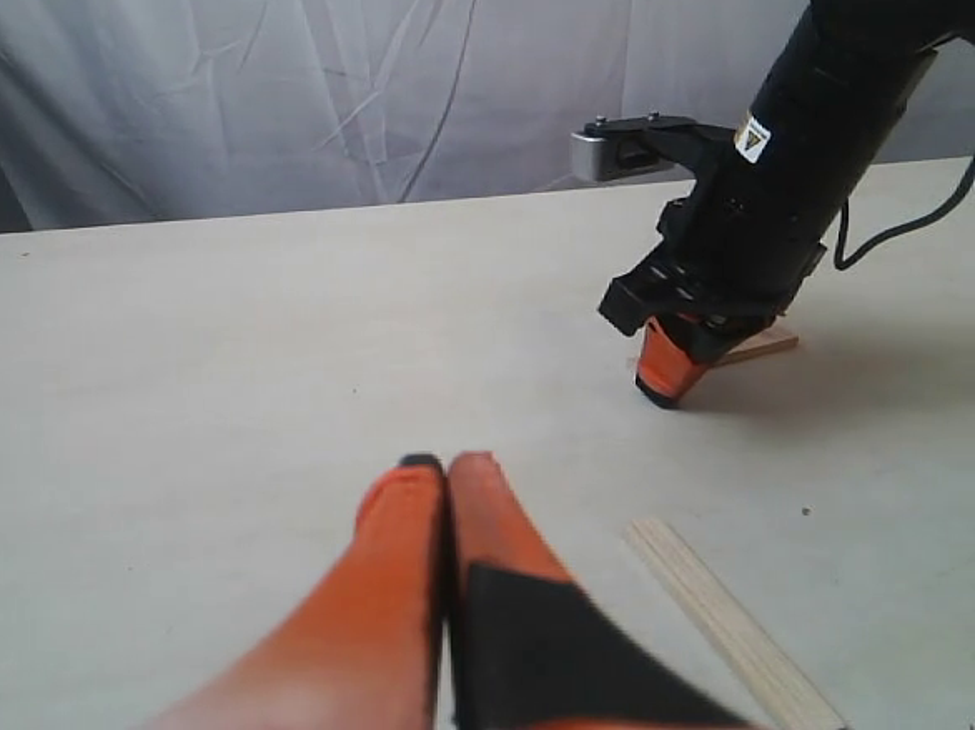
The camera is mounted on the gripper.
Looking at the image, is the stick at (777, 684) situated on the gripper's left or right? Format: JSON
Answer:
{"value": "right"}
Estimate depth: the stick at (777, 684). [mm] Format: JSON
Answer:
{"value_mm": 313}
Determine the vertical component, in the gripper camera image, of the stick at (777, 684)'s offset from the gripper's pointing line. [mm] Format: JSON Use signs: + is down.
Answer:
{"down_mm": 176}
